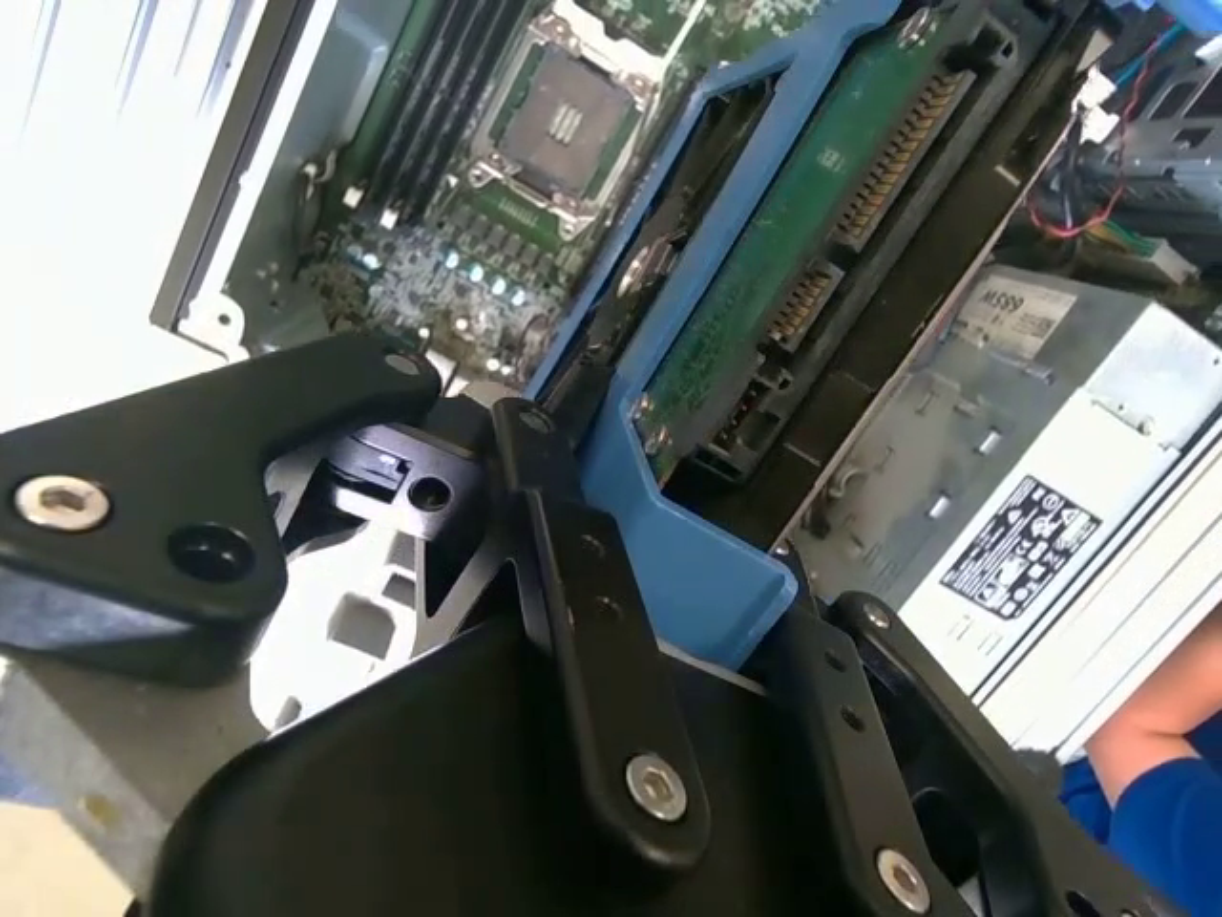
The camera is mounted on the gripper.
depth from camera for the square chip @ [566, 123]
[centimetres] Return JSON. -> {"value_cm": 40.7}
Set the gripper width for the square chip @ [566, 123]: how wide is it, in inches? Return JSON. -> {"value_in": 2.2}
